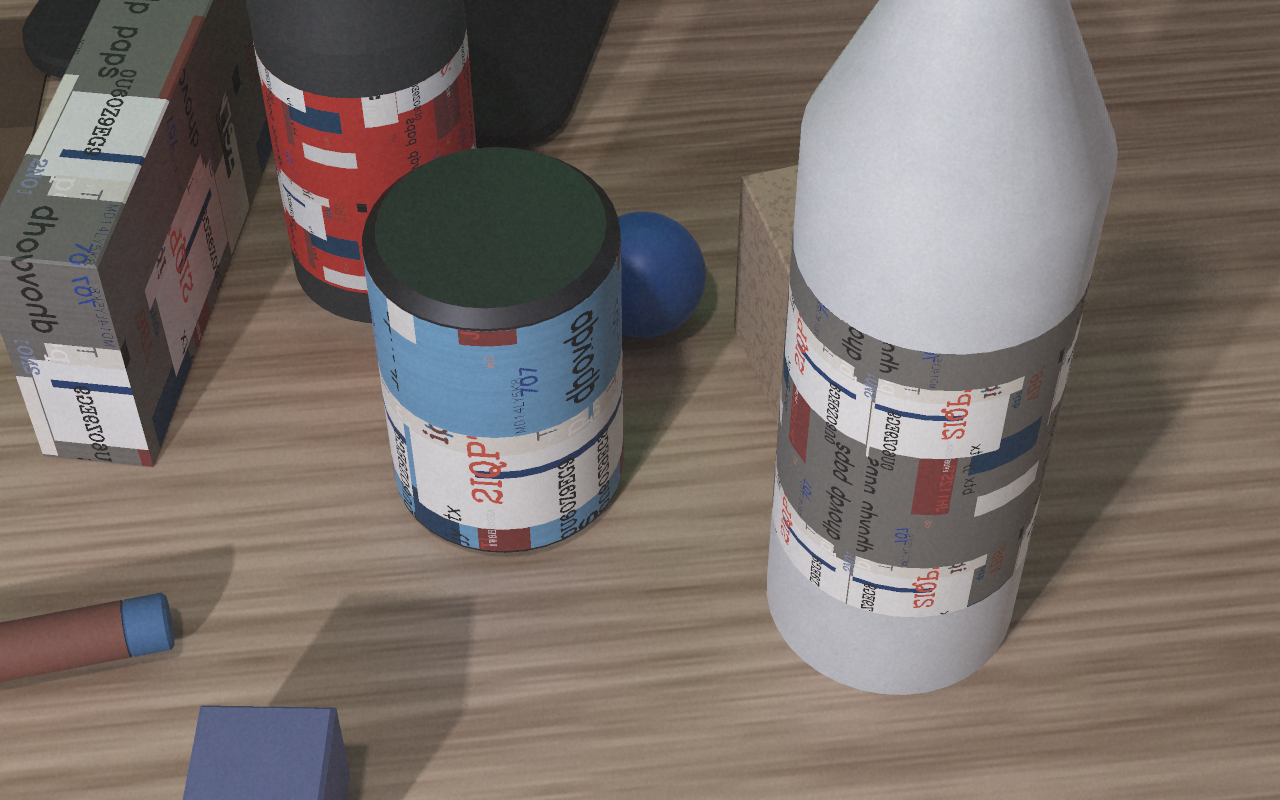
Would you say the ball at <658, 274> or the can at <499, 345> is farther from the camera? Answer: the ball
Work out how far the spot at pixel <963, 564> is from the camera's viewpoint. Answer: approx. 22.2 inches
What depth does the camera see the spot at pixel <939, 682> at? Answer: approx. 24.0 inches
From this vantage point, how far off is the spot at pixel <247, 49>? Answer: approx. 28.5 inches
Do you think the spot at pixel <265, 742> or the spot at pixel <1049, 2> is closer to the camera? Answer: the spot at pixel <1049, 2>
How far into the scene is the spot at pixel <501, 470>, counting from the camera? Answer: approx. 24.0 inches
For this image, determine the depth of the spot at pixel <409, 251>. Answer: approx. 22.7 inches
